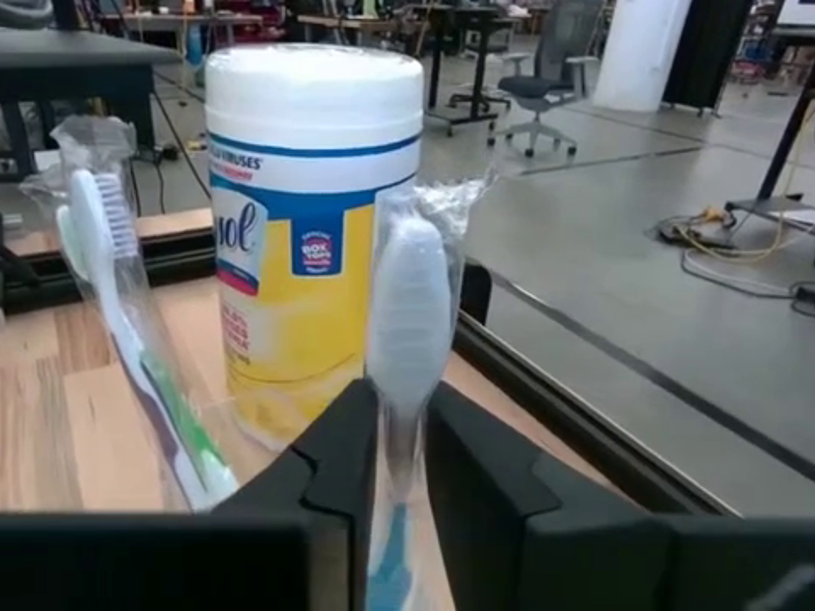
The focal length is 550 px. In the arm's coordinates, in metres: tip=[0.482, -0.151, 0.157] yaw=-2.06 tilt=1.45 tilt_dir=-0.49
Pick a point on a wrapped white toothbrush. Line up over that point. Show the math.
Wrapped white toothbrush: at (410, 323)
Where the gripper would land: below the picture
Gap right in the picture ≈ 0.000 m
Gap up in the picture ≈ -0.009 m, after correcting for the viewing angle (in raw pixels, the point is above the landing spot)
Picture right, in the arm's axes = (cos(yaw), sin(yaw)) = (cos(-2.06), sin(-2.06)) = (-0.470, -0.883)
Picture up, in the arm's axes = (-sin(yaw), cos(yaw)) = (0.883, -0.470)
Move = gap right × picture right + gap up × picture up = 0.000 × (-0.470, -0.883) + (-0.009) × (0.883, -0.470) = (-0.008, 0.004) m
Goal = tip + move = (0.482, -0.151) + (-0.008, 0.004) = (0.474, -0.147) m
Length of the move = √((-0.008)² + 0.004²) = 0.009 m
Already lined up (within 0.02 m)? 0.009 < 0.02, so yes
